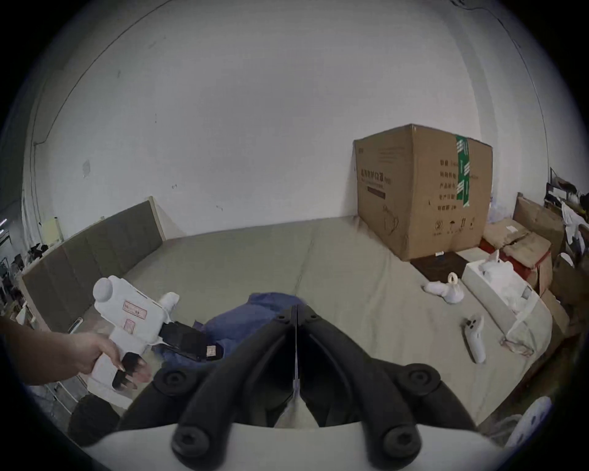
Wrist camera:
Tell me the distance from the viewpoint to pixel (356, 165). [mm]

1008 mm from the camera.

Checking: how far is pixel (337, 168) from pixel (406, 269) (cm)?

Roughly 73.8 cm in a straight line.

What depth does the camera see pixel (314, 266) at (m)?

The camera is 0.634 m from pixel (314, 266).

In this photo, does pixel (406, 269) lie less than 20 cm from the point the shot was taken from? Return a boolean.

False

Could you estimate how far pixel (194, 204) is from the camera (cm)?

About 110.2 cm.

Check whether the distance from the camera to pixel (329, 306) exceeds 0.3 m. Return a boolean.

True

